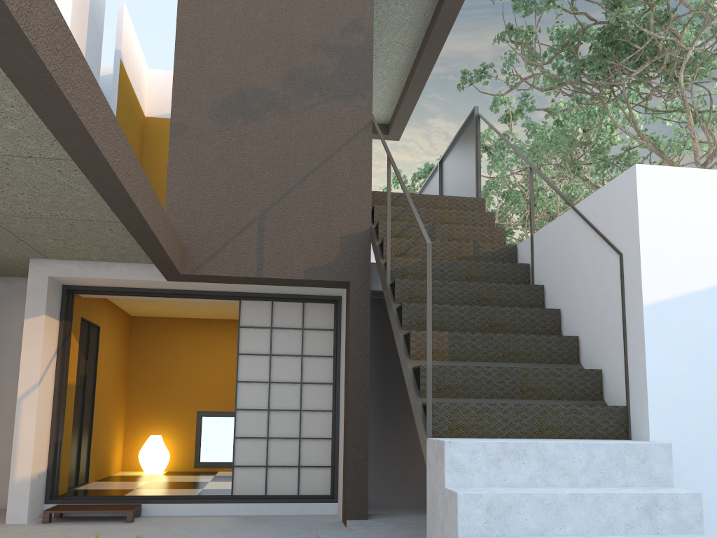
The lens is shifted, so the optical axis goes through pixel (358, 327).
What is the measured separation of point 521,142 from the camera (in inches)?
381

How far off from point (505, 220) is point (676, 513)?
10530 mm

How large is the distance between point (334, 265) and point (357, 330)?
0.59 meters

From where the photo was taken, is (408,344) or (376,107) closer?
(408,344)

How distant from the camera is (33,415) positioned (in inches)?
201

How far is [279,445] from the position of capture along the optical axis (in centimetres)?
579

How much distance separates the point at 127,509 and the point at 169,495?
1.81 ft

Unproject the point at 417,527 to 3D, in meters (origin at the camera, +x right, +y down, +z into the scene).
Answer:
(0.45, 1.53, 4.75)

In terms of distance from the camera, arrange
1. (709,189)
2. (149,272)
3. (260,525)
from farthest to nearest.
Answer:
(149,272) → (260,525) → (709,189)

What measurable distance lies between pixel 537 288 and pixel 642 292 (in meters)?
1.21

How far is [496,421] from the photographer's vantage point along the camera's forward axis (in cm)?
330

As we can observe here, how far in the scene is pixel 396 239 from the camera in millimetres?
4918

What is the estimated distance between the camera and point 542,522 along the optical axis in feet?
8.88

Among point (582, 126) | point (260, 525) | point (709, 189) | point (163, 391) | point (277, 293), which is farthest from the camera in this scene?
point (582, 126)

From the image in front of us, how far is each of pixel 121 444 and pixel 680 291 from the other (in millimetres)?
6957

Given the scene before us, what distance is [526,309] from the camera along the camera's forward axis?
4.21 metres

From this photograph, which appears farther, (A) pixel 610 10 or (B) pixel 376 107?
(B) pixel 376 107

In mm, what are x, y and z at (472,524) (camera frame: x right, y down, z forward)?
(494, 848, 2665)

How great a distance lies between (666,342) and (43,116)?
314 centimetres

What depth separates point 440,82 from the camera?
61.2ft

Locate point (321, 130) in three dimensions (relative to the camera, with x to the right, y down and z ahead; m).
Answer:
(-0.32, -1.74, 5.46)

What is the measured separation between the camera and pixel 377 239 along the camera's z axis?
17.0 ft
